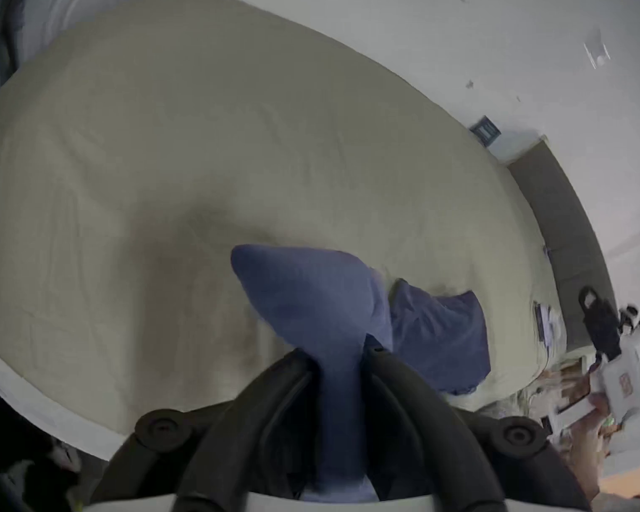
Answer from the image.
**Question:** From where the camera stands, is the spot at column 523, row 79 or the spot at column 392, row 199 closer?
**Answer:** the spot at column 392, row 199

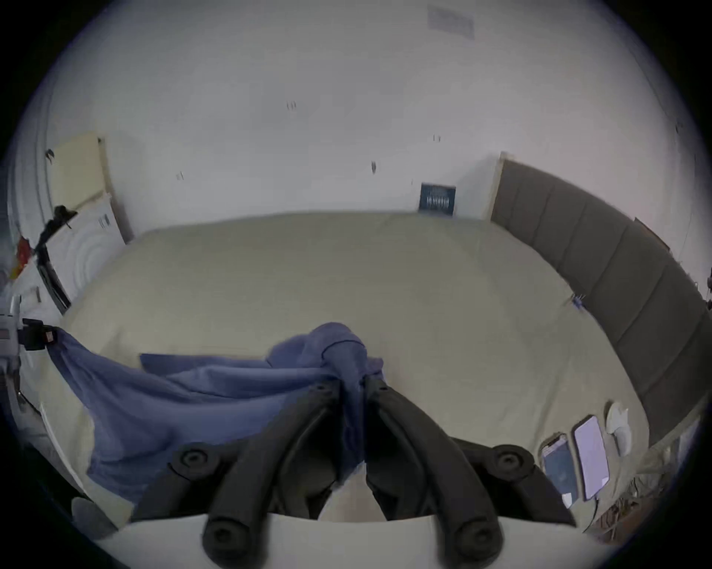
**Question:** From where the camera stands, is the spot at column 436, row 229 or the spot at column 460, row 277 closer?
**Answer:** the spot at column 460, row 277

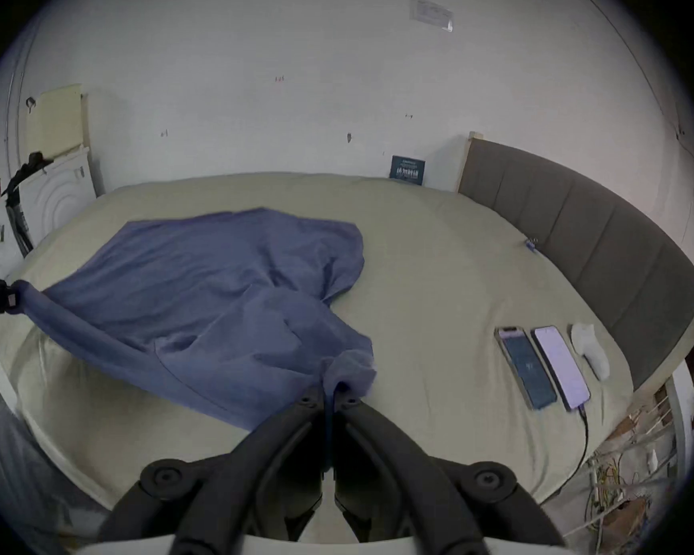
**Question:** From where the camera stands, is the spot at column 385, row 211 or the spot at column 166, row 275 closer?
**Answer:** the spot at column 166, row 275

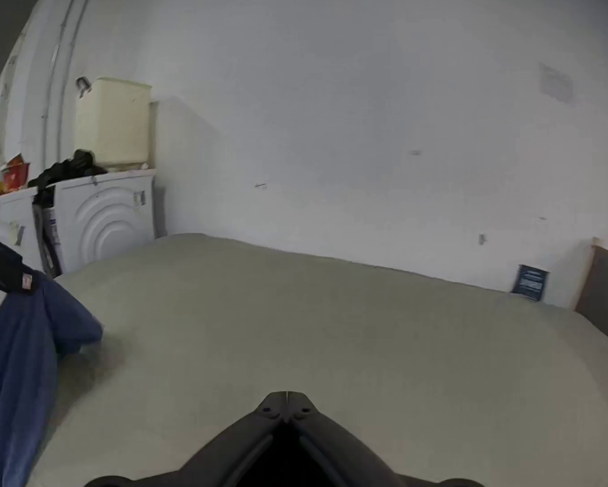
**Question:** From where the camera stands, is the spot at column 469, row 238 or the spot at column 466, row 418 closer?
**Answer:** the spot at column 466, row 418

